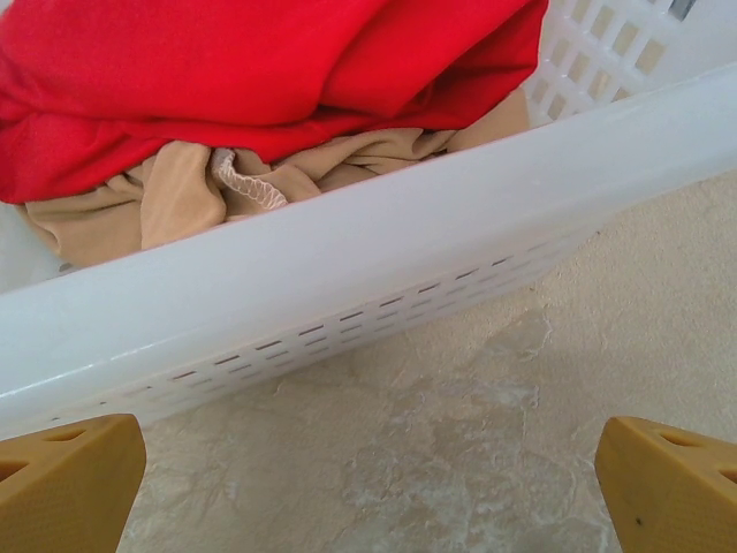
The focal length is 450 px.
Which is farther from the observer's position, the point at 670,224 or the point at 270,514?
the point at 670,224

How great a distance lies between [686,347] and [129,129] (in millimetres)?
204

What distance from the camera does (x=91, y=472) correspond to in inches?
3.10

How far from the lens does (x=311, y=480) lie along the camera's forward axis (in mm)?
137

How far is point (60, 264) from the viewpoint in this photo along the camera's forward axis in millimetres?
192

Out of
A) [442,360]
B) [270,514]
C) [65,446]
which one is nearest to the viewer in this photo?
[65,446]

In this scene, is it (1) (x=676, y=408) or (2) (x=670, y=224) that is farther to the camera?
(2) (x=670, y=224)

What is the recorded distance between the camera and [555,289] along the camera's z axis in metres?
0.169

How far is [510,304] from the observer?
167 millimetres

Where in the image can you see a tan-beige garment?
(185, 190)

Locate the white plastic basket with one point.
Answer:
[380, 247]

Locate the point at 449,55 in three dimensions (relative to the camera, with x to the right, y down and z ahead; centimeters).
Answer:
(2.4, -6.3, 13.0)

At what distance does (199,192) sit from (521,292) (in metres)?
0.118

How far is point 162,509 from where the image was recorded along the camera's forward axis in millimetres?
135

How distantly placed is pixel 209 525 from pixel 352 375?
0.203 ft

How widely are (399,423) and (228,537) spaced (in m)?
0.060

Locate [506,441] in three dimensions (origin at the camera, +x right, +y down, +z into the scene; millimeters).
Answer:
(43, 52, 140)

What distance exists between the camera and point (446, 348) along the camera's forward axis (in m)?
0.159

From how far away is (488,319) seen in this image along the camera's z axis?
164 mm
